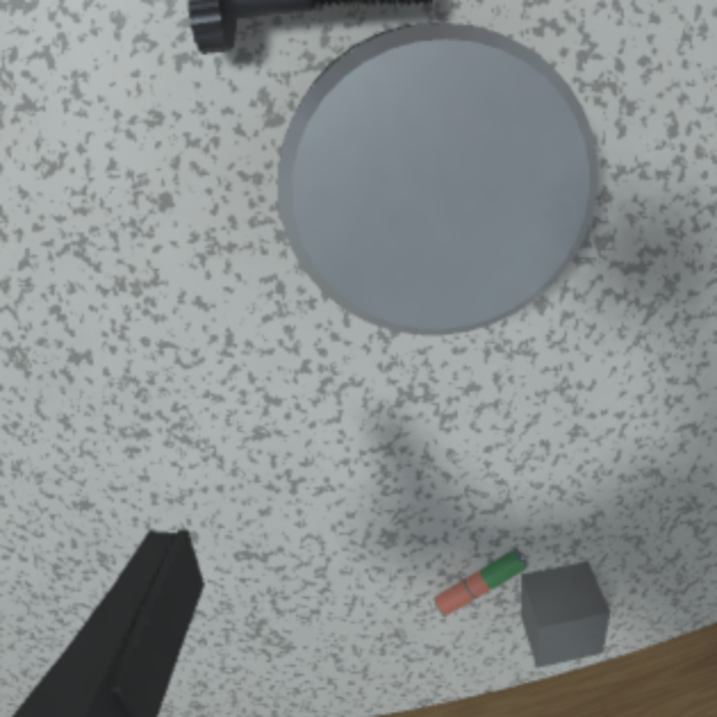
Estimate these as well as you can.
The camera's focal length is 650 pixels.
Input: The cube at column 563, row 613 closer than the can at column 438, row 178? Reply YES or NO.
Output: NO
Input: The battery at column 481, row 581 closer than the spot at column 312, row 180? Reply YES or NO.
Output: NO
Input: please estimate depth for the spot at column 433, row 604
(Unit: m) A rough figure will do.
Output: 0.28 m
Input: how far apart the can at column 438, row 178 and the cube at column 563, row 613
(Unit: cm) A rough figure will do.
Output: 19 cm
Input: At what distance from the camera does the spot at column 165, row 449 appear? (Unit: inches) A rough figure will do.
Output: 9 in
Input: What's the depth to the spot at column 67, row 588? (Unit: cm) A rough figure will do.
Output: 27 cm
